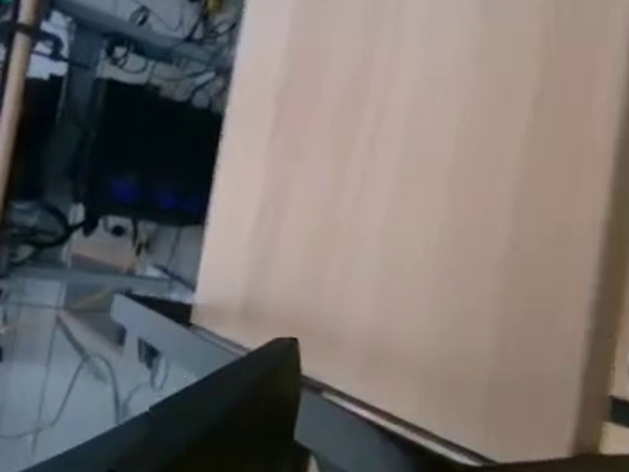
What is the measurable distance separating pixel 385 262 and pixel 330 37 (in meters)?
0.092

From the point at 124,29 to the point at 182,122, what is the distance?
0.354 meters

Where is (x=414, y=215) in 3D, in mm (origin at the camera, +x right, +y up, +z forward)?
(28, 6, 160)

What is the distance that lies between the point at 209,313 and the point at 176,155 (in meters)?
2.034

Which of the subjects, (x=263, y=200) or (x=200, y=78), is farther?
(x=200, y=78)

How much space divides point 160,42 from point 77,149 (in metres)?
0.559

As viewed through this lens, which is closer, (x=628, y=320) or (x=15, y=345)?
(x=628, y=320)

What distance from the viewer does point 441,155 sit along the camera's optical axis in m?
0.155

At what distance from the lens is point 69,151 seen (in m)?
2.076

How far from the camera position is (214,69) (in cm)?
265.2

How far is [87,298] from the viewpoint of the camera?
293.2 centimetres

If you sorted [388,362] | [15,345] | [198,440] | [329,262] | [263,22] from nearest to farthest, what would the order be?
[198,440], [388,362], [329,262], [263,22], [15,345]

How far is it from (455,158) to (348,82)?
6.3 cm

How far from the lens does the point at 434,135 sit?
0.518ft

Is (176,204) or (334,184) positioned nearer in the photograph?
(334,184)

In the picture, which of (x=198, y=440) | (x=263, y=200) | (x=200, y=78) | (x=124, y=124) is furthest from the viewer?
(x=200, y=78)

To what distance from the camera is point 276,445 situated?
9.5 centimetres

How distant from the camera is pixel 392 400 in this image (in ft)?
0.502

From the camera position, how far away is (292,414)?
10.4 centimetres

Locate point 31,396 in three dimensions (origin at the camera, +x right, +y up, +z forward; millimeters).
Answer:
(-1371, -796, 3116)

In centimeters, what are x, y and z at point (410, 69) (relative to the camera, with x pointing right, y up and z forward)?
(2.8, 4.8, 17.1)

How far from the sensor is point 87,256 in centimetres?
245.8

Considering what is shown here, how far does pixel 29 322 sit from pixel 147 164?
1.544 meters
